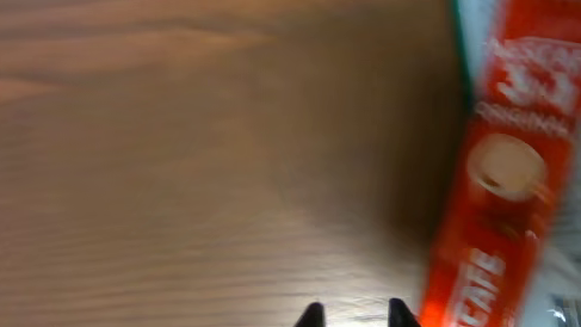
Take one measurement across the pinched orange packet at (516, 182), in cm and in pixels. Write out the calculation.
Actual size ≈ 2.9 cm
Edges: (459, 162), (557, 198)
Apparent size = √((557 − 459)² + (198 − 162)²) = 104 px
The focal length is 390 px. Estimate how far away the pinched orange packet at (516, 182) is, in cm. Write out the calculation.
Distance from the camera = focal length × actual size ÷ apparent size = 390 × 2.9 ÷ 104 = 10.9 cm
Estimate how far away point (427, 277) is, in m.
0.136
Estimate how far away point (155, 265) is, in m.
0.161
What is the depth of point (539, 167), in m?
0.110
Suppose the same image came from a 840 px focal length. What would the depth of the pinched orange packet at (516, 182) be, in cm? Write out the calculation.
Distance from the camera = focal length × actual size ÷ apparent size = 840 × 2.9 ÷ 104 = 23.4 cm
